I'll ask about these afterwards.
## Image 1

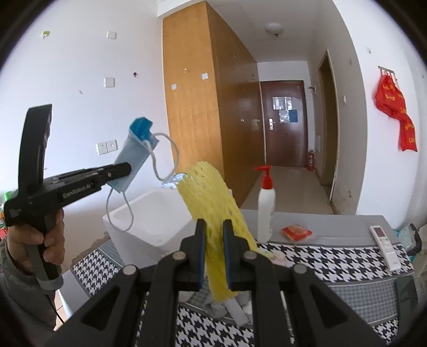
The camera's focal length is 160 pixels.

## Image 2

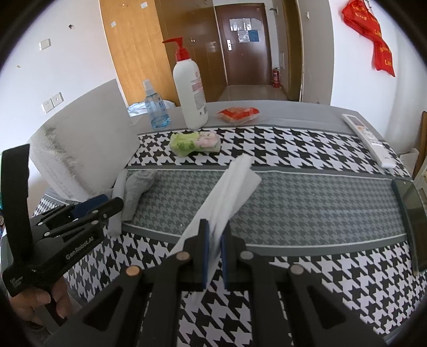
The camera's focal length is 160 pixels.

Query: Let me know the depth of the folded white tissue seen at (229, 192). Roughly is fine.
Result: 12 cm
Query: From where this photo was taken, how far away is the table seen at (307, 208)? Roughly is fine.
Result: 16 cm
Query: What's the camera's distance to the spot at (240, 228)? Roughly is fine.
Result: 16 cm
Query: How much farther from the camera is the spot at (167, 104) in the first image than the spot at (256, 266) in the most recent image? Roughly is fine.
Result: 147 cm
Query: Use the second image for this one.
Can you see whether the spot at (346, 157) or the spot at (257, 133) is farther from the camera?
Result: the spot at (257, 133)
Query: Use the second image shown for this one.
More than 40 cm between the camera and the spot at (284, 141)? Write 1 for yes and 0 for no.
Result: 0
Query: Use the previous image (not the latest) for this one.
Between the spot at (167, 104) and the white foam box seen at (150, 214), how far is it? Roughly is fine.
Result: 150 cm
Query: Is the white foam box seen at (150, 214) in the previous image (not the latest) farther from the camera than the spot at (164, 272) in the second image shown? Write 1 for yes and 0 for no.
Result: 1
